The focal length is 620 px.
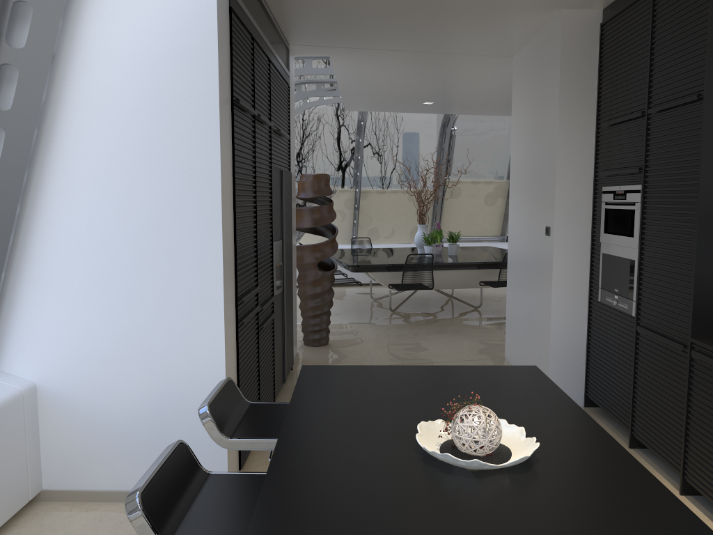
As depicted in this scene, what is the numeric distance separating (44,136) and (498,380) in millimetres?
2425

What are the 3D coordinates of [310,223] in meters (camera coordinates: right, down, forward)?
(-0.47, -0.45, 6.35)

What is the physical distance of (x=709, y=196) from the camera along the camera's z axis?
3109 millimetres

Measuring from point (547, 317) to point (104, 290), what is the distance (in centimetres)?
317

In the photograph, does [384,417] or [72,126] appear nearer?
[384,417]

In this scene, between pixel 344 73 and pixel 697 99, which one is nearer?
pixel 697 99

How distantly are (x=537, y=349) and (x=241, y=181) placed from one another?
2.81 metres

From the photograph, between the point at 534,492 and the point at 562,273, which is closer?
the point at 534,492

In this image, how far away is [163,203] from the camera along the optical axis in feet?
9.99

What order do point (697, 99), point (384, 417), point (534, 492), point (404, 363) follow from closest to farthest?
point (534, 492), point (384, 417), point (697, 99), point (404, 363)

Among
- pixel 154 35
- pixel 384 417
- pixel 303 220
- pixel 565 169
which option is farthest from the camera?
pixel 303 220

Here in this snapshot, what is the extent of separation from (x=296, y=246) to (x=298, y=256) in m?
0.11

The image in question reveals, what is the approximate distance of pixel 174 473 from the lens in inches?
67.3

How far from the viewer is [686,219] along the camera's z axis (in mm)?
3239

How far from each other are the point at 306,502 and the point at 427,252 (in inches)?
288

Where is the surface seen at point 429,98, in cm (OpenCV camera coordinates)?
(98, -226, 826)

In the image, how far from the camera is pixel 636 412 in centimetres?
384

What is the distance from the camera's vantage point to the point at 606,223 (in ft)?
14.0

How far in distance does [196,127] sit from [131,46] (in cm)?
49

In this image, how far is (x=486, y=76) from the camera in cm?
680

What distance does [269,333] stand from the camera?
4.43 meters

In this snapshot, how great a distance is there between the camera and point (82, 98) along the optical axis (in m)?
3.00

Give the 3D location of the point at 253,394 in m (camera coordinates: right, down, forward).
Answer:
(-0.64, 0.79, 3.84)
